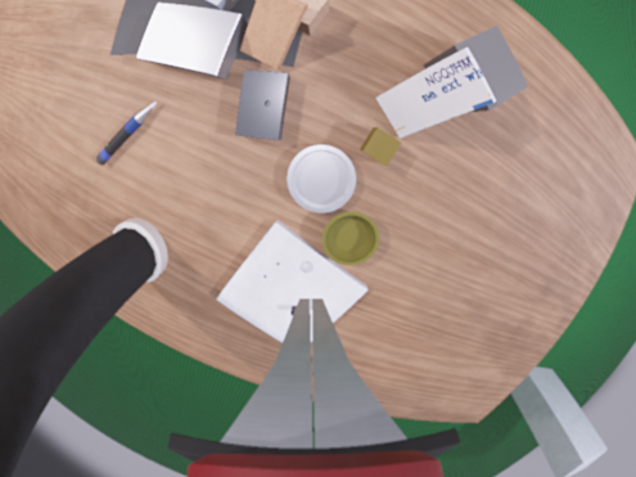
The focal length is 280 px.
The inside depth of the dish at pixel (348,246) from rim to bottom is 0.013 m.
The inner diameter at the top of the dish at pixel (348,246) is 0.056 m.
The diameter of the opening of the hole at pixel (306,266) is 0.017 m.
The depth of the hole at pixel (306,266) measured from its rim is 0.006 m.
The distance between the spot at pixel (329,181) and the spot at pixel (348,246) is 0.078 m.
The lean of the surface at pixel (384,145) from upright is 90°.
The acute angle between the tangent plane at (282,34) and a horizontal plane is 38°.
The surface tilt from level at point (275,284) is 0°.
